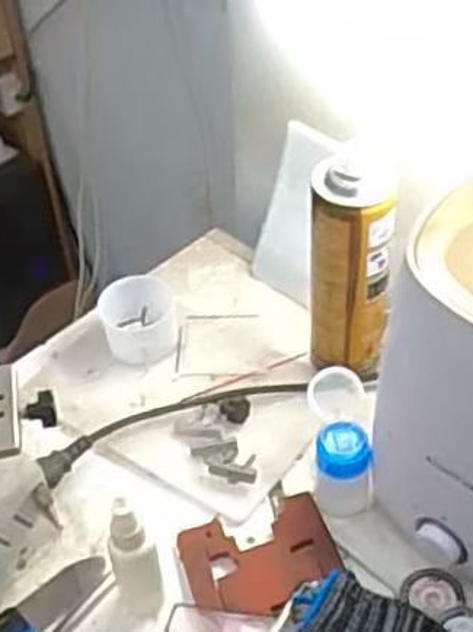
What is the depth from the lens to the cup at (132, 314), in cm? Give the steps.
Edges: (136, 275), (136, 365)
Real size across the view ~ 8.2 cm
Apparent size = 365 - 275 = 90 px
Focal length ~ 900 px
Distance = focal length * real size / apparent size = 900 * 8.2 / 90 = 82.0 cm
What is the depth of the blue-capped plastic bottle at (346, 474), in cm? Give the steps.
Edges: (342, 419), (342, 517)
Real size across the view ~ 7.4 cm
Apparent size = 517 - 419 = 98 px
Distance = focal length * real size / apparent size = 900 * 7.4 / 98 = 68.0 cm
